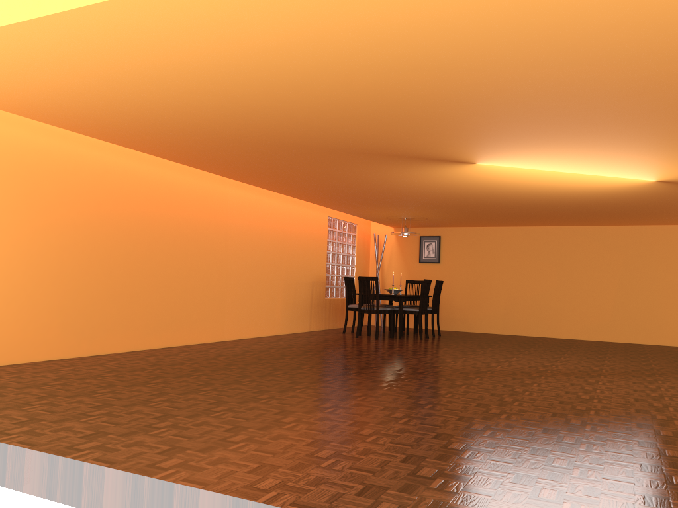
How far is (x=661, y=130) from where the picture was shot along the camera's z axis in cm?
367

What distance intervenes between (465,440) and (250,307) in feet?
15.5

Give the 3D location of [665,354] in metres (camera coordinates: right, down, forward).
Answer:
(3.86, 1.20, 6.95)

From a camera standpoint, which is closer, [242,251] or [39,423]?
[39,423]

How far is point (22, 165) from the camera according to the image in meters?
4.37

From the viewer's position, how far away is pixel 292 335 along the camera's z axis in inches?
304

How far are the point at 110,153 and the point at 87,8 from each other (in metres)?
2.99

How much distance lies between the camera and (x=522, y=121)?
3582 millimetres

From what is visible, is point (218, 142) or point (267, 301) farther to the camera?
point (267, 301)

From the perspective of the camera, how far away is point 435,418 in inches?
120

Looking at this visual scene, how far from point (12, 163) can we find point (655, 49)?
4.15 m

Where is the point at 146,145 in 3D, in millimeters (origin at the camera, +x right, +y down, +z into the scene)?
(-1516, -853, 4629)

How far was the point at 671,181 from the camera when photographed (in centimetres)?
525

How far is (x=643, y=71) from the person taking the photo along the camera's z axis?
2.71 meters

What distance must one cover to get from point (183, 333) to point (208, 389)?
2.49 m

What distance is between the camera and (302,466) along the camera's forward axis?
2159mm

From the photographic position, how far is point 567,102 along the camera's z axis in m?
3.19

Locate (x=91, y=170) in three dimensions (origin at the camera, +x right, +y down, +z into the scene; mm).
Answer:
(-2079, -699, 4937)

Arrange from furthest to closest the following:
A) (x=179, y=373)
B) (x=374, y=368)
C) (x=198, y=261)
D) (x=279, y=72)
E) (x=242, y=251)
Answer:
(x=242, y=251) → (x=198, y=261) → (x=374, y=368) → (x=179, y=373) → (x=279, y=72)

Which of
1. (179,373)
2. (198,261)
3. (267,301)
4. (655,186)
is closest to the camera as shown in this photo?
(179,373)

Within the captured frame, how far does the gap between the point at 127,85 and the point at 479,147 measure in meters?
2.44

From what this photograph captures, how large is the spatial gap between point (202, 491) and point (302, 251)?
6.34 metres

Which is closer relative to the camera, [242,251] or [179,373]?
[179,373]
